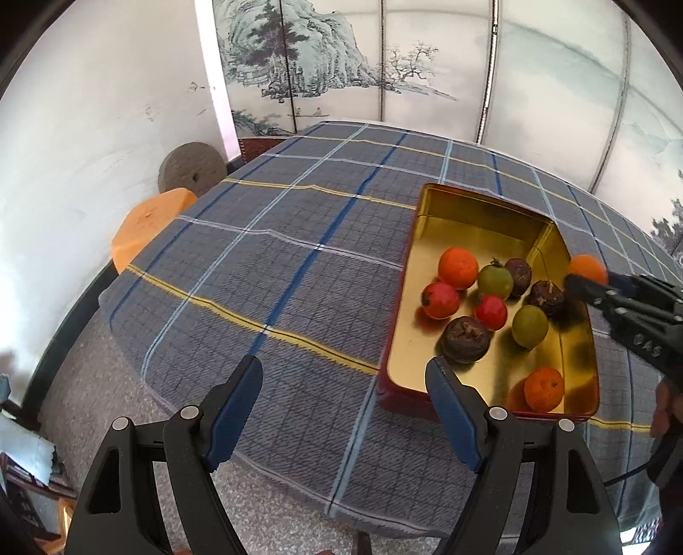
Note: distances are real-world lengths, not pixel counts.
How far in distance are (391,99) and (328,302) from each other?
43.60 inches

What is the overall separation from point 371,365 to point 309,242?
15.5cm

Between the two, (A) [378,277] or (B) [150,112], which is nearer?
(A) [378,277]

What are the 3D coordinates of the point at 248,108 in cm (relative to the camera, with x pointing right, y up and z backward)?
(-56.2, 108.2, -122.7)

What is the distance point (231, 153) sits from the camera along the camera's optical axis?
5.009 feet

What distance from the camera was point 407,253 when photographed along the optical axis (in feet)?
0.655

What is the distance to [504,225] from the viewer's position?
0.898ft

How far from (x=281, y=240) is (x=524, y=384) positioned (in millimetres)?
288

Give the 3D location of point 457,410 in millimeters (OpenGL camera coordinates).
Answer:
(39, -41, -75)

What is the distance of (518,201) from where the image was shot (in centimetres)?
34.4

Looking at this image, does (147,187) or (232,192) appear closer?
(232,192)

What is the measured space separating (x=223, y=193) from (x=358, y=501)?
43.2cm

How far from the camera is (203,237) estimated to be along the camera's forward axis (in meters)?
0.304

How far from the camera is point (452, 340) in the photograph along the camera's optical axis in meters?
0.184

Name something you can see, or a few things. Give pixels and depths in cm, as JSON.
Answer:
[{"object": "painted screen", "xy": [341, 64], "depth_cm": 87.4}]

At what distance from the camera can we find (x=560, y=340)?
18.9cm

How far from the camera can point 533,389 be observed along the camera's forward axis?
150 mm

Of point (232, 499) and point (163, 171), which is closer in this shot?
point (232, 499)
